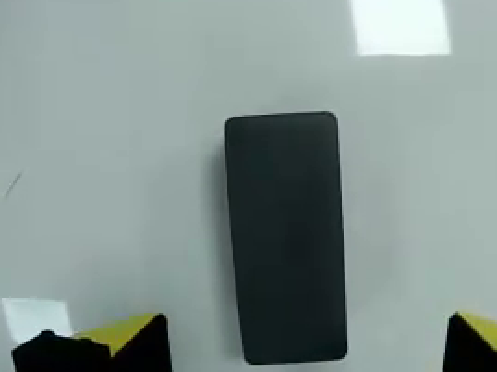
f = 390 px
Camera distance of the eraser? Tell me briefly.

The eraser appears at a camera distance of 0.16 m.

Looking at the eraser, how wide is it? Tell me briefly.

The eraser is approximately 0.05 m in width.

